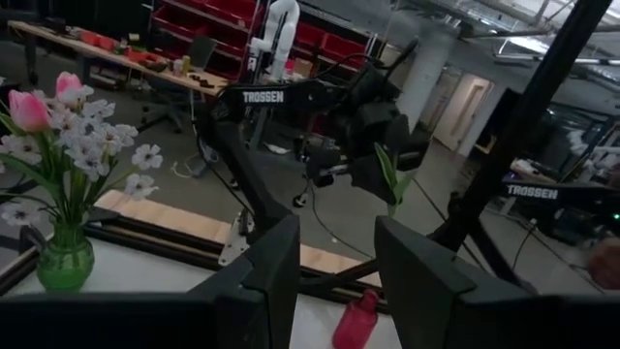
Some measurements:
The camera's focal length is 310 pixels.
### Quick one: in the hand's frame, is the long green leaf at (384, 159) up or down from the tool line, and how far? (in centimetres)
7.4 centimetres down.

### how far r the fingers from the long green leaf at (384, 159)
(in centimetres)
35.7 centimetres.

